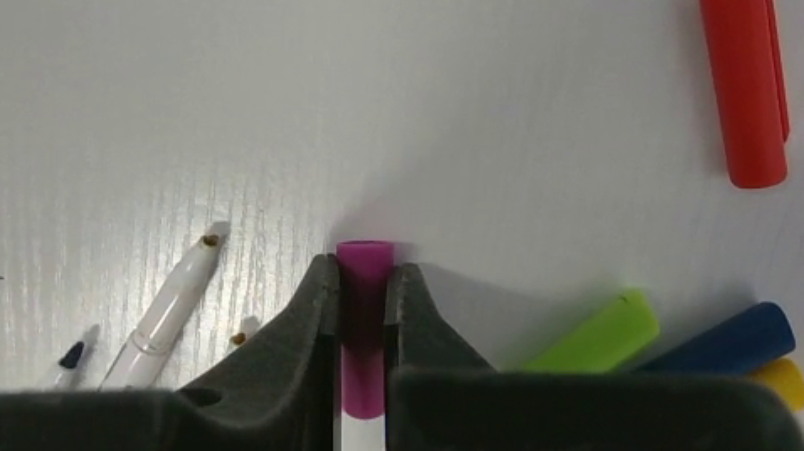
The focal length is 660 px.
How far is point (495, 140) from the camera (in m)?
0.142
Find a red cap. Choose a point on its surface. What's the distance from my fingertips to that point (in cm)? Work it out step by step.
Where the fingertips would meet: at (387, 268), depth ~ 14.9 cm
Red cap: at (737, 12), depth ~ 12.5 cm
Ahead = object depth - fingertip depth = 12.5 - 14.9 = -2.4 cm
Right of the fingertips ~ 6.7 cm
Down from the fingertips ~ -5.1 cm
Straight-line distance = sqrt(ahead**2 + right**2 + down**2) = sqrt((-2.4)**2 + 6.7**2 + (-5.1)**2) = 8.8 cm
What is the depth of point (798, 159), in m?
0.141
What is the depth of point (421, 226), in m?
0.147
